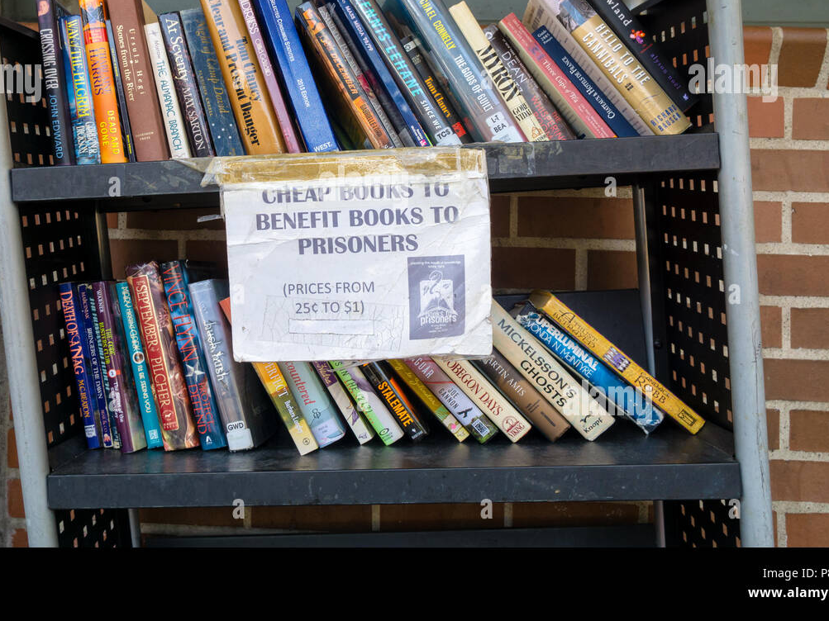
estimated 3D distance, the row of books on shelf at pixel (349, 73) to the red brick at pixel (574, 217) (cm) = 43.6
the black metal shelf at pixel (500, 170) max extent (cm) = 70.2
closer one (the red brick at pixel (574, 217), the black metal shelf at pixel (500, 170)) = black metal shelf
